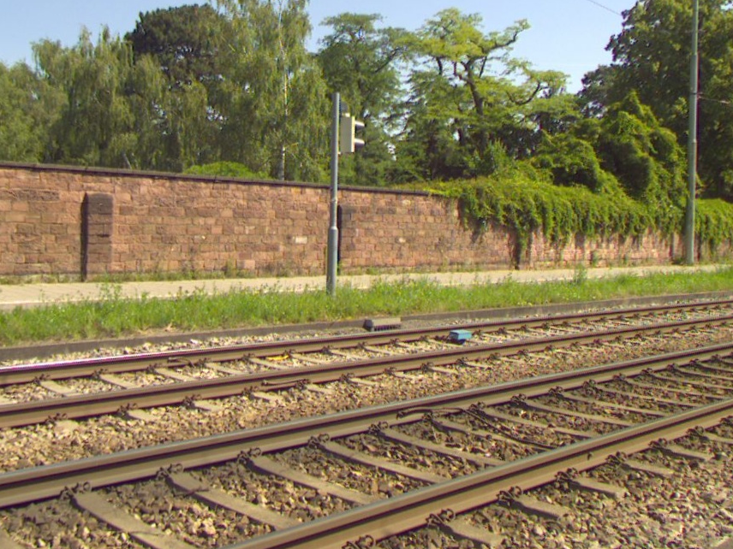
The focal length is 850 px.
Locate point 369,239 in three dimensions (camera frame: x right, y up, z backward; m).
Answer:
(0.02, 0.85, -21.33)

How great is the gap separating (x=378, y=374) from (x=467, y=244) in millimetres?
15941

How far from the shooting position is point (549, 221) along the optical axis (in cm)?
2693

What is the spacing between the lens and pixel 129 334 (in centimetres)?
930

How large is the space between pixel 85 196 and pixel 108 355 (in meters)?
7.83

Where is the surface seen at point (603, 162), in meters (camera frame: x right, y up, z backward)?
(8.08, 3.77, -31.11)

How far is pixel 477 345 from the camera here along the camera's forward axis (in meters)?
10.3

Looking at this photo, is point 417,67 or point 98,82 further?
point 417,67

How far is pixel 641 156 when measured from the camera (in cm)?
3283

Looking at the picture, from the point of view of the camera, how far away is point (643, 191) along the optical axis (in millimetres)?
33174

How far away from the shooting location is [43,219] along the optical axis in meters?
14.6

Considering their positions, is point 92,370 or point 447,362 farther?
point 447,362

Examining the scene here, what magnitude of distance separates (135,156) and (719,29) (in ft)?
110

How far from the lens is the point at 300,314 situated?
11577mm

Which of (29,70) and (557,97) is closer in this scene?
(557,97)

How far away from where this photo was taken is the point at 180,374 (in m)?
8.29

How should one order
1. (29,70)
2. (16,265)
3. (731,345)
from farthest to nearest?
(29,70) > (16,265) > (731,345)

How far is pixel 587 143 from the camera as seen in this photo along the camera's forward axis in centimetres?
3144

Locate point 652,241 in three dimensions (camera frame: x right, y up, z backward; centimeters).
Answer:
(1068, 123, -3441)

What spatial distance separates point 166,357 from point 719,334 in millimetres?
8876

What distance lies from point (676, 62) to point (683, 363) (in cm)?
4605

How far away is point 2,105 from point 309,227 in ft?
154

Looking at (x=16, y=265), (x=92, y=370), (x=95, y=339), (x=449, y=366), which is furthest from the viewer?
(x=16, y=265)
